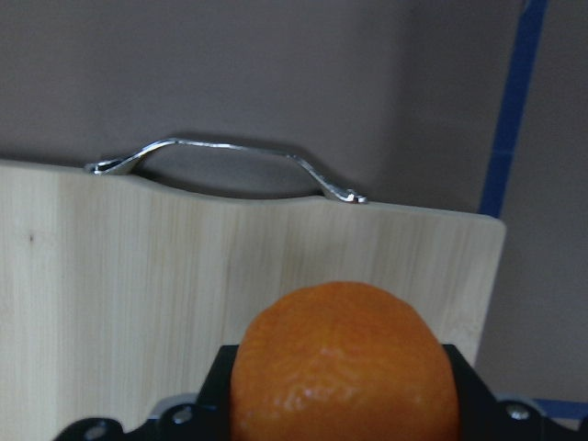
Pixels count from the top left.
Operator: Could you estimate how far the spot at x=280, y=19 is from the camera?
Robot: 18.9 centimetres
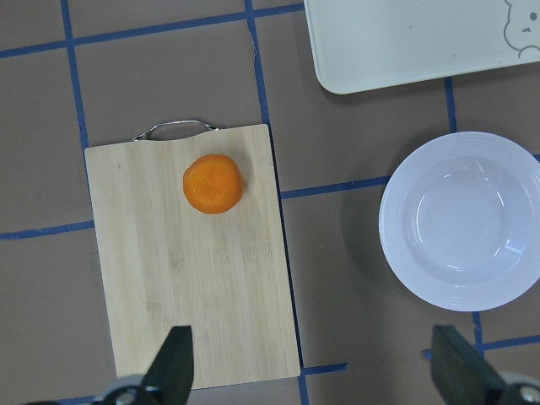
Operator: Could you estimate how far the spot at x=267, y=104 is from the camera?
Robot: 51.5 centimetres
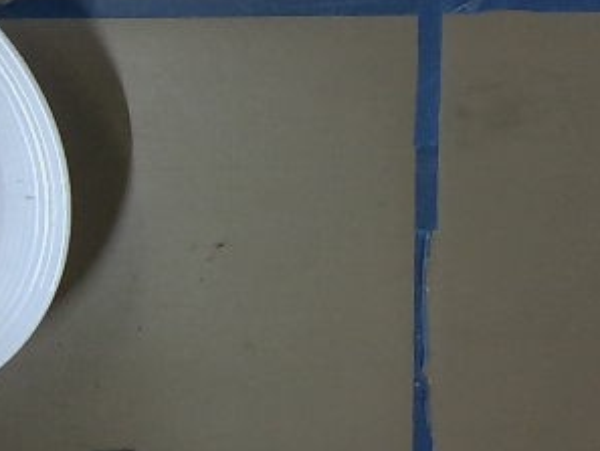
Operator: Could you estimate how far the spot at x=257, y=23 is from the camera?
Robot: 38.8 centimetres
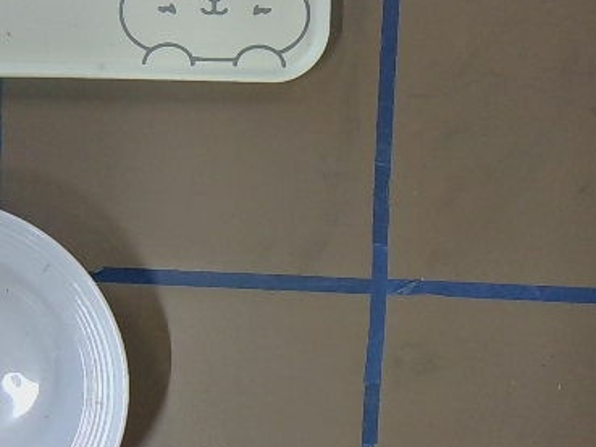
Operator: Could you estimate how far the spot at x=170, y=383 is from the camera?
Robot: 48.4 centimetres
